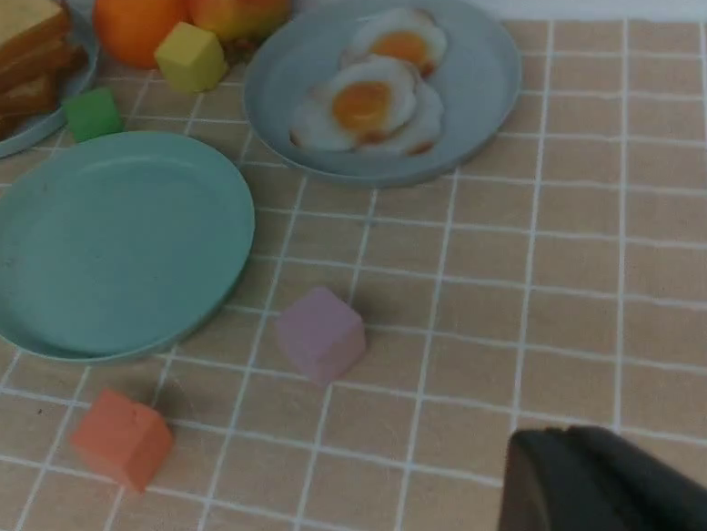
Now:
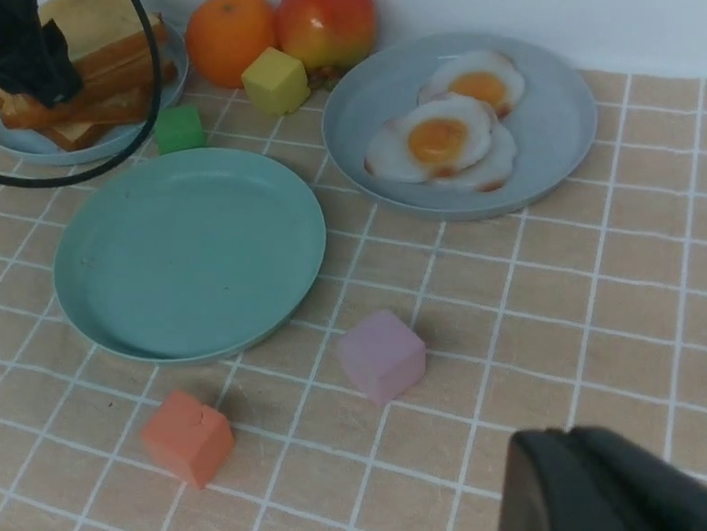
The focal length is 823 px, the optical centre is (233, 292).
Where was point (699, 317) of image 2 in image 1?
[639, 266]
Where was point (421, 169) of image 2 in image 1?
[348, 137]
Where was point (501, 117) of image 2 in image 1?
[425, 76]
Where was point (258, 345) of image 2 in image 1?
[193, 335]
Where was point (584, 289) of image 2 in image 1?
[522, 247]
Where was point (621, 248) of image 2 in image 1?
[557, 201]
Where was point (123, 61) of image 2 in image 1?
[27, 46]
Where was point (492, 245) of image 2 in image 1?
[426, 209]
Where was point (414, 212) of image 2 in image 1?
[343, 182]
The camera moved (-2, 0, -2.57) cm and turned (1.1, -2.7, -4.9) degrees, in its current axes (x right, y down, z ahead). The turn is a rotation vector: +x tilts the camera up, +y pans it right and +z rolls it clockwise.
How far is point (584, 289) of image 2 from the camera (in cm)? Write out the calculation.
In image 1: (522, 247)
Lens distortion: small
Without the rotation = (522, 247) rotated by (-1.1, 2.7, 4.9) degrees = (568, 289)
Disparity in x = 568 - 584 = -16 px
Pixels from centre = 568 - 233 = 335 px
Depth = (focal length · move right - pixels from centre · move ahead) / disparity = (823 · (-2) - 335 · (-2.57)) / (-16) = (-1646 - (-860.95)) / (-16) = -785.05 / (-16) = 49.1 cm
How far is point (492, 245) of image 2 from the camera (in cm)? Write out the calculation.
In image 1: (426, 209)
Lens distortion: small
Without the rotation = (426, 209) rotated by (-1.1, 2.7, 4.9) degrees = (473, 243)
Disparity in x = 473 - 492 = -19 px
Pixels from centre = 473 - 233 = 240 px
Depth = (focal length · move right - pixels from centre · move ahead) / disparity = (823 · (-2) - 240 · (-2.57)) / (-19) = (-1646 - (-616.8)) / (-19) = -1029.2 / (-19) = 54.2 cm
